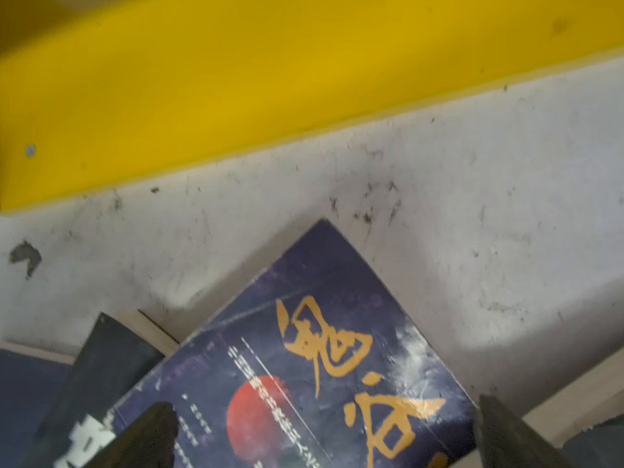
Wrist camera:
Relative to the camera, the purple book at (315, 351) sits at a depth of 0.15 meters.
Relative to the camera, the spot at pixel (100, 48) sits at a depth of 0.23 meters.
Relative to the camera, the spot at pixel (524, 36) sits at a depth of 0.16 meters.
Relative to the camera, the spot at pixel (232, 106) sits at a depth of 0.20 meters.
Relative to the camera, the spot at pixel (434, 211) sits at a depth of 0.17 meters.
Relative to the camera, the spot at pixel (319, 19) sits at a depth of 0.19 meters.
